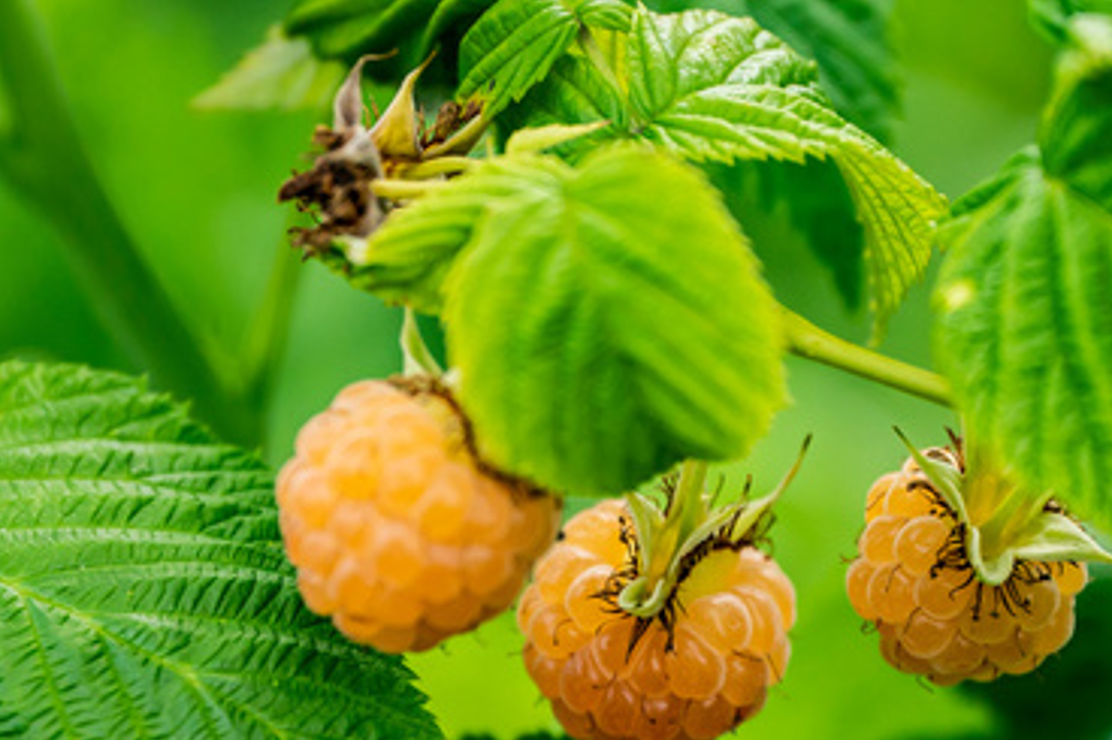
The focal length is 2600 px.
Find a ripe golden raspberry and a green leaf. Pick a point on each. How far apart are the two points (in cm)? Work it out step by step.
Ripe golden raspberry: pixel (406, 518), depth ≈ 17.5 cm
Green leaf: pixel (104, 647), depth ≈ 19.1 cm
Difference in the image plane ≈ 2.5 cm
Depth difference = 19.1 − 17.5 = 1.6 cm
Straight-line distance = √(difference in the image plane² + depth difference²) = √(2.5² + 1.6²) = 3.0 cm
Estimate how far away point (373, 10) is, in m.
0.214
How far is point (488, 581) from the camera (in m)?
0.178
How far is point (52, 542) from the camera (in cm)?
19.8
